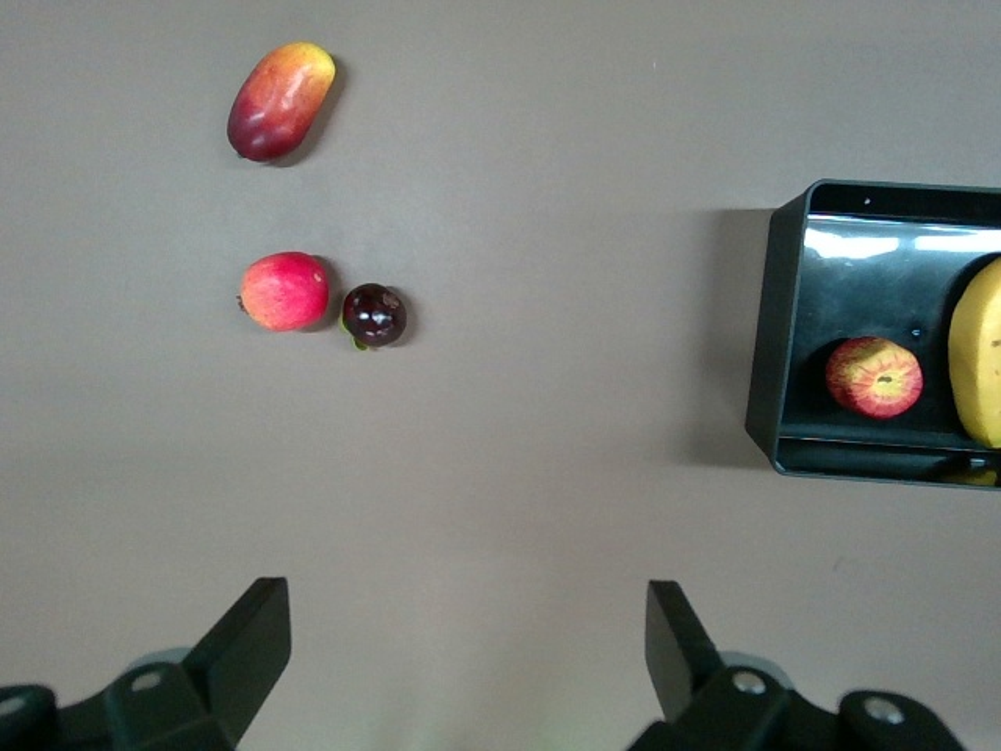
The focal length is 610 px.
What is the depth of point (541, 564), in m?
0.645
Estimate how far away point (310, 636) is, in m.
0.678
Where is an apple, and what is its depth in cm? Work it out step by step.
Location: (873, 376)
Opposite edges: (856, 412), (891, 342)
Apparent size = sqrt((891 - 856)^2 + (412 - 342)^2) = 78 px
Real size: about 6.8 cm
Distance = focal length * real size / apparent size = 610 * 6.8 / 78 = 53.2 cm
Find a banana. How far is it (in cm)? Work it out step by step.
Location: (975, 327)
Opposite edges: (974, 277), (974, 437)
Apparent size = 437 - 277 = 160 px
Real size: about 14.8 cm
Distance = focal length * real size / apparent size = 610 * 14.8 / 160 = 56.4 cm
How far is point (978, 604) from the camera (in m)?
0.619
